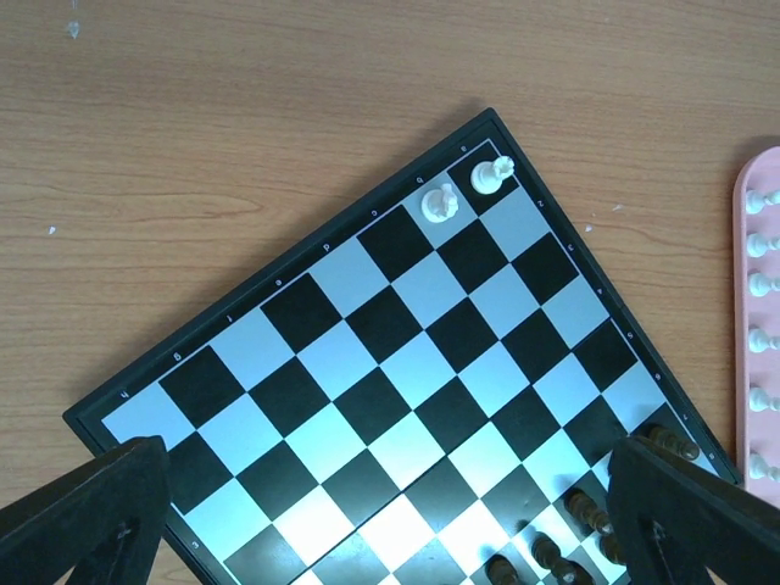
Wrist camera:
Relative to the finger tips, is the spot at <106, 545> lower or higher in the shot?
lower
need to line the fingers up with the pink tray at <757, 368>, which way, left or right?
right
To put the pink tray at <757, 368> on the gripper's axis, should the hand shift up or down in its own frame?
down
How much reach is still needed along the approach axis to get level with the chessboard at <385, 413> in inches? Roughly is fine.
around 5 inches
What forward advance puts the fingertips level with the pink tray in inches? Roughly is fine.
around 8 inches
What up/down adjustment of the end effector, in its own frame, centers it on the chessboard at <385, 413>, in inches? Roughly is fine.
down 4 inches
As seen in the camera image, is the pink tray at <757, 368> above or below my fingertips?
above
